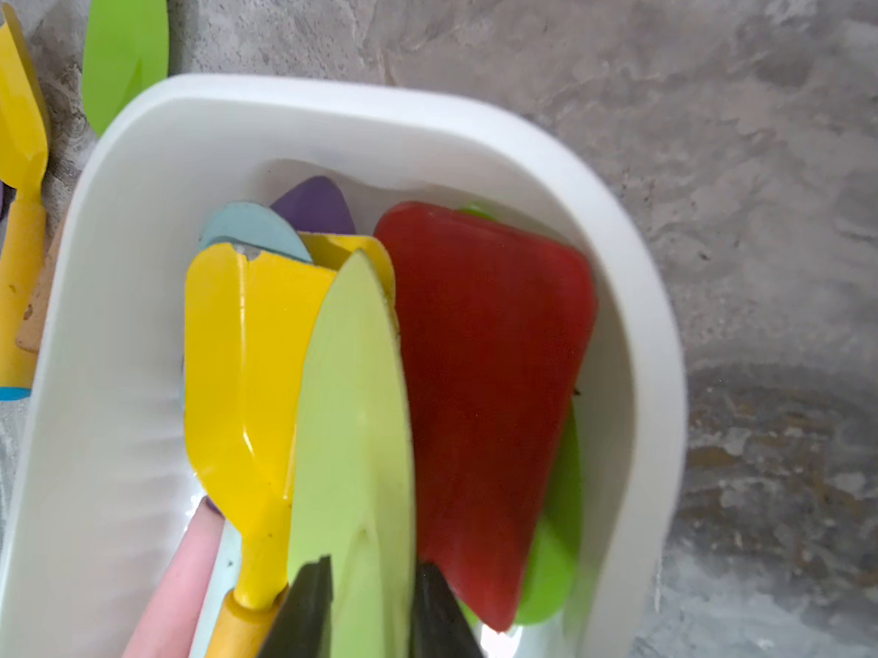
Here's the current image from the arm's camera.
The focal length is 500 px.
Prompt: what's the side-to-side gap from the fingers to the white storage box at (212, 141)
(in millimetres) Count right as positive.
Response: -47

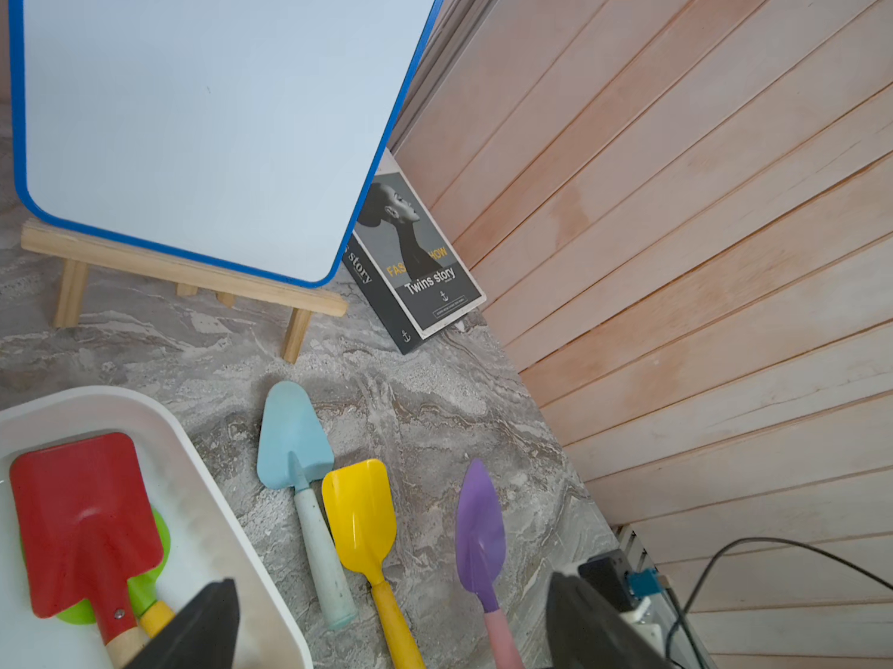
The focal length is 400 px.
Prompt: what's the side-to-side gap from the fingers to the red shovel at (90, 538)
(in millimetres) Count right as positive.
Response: -190

